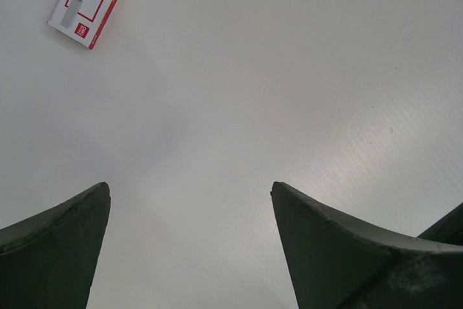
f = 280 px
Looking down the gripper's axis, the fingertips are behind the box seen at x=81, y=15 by 15.9cm.
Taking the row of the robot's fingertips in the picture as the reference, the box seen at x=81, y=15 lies above it.
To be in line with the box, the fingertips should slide 9.3cm to the left.
